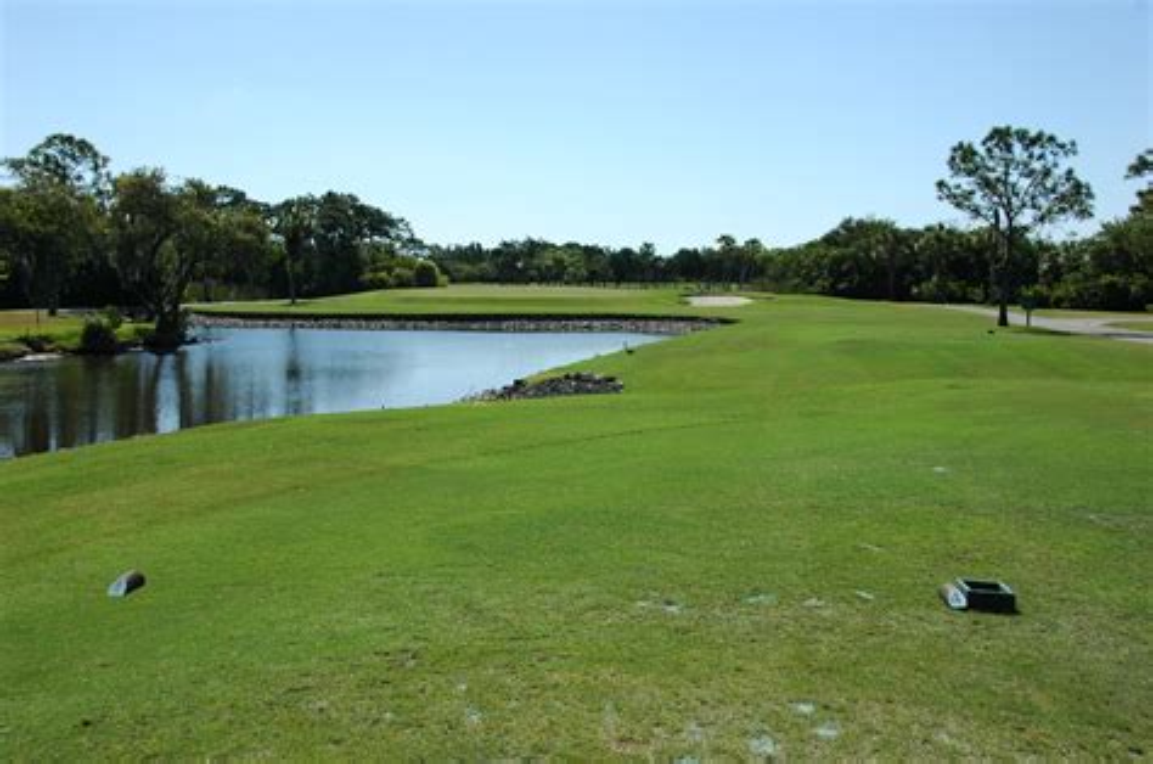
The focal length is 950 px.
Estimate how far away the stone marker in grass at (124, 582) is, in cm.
807.0
